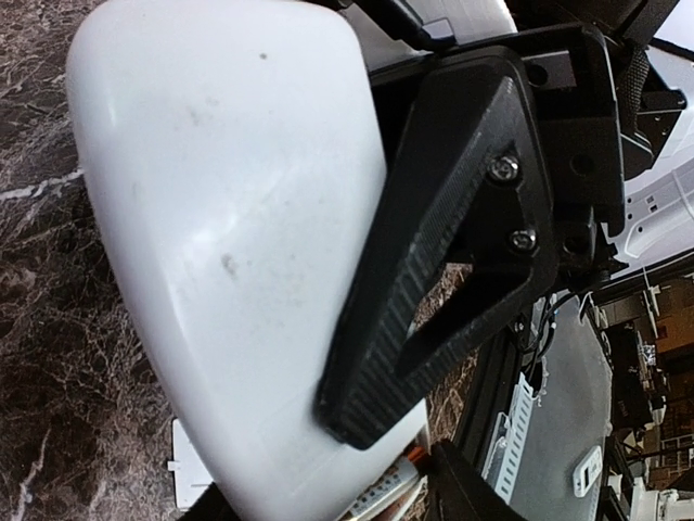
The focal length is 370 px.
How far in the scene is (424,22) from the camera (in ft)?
0.285

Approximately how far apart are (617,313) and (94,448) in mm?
4381

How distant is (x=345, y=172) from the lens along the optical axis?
6.2 cm

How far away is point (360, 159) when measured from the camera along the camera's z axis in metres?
0.065

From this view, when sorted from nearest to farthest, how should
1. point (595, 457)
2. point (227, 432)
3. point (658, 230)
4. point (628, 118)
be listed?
point (227, 432) → point (628, 118) → point (658, 230) → point (595, 457)

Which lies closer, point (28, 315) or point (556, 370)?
point (28, 315)

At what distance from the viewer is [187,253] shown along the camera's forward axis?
43 millimetres

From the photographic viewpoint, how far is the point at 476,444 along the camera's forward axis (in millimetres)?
303

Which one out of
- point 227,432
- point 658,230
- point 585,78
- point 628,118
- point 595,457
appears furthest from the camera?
point 595,457

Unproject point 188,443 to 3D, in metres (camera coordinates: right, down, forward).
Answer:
(-0.075, 0.091, 0.162)

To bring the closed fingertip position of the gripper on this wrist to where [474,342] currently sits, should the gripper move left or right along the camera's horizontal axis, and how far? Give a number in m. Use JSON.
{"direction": "right", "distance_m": 0.029}

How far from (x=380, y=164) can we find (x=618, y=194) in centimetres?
6.7

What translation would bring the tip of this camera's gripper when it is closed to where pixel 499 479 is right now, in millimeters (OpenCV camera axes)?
(158, 162, 211)

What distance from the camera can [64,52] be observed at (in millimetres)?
177

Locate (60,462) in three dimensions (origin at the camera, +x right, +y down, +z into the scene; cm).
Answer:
(-12.7, 9.2, 12.0)

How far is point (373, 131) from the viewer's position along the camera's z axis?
6.7cm

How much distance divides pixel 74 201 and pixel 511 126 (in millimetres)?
202

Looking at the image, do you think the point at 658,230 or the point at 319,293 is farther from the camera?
the point at 658,230

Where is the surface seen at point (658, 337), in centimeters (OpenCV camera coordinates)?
(364.4, 85.1, 307.1)

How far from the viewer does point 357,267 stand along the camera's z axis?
2.59 inches

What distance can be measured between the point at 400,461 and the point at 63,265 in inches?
6.90

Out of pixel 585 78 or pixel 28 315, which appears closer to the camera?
pixel 585 78

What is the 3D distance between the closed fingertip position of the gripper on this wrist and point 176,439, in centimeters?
11.2

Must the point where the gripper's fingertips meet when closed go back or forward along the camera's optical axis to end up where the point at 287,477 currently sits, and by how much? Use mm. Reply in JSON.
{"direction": "back", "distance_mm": 35}

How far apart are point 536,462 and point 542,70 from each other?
0.445m

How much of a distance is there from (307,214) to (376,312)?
0.019 metres

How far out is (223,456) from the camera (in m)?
0.050
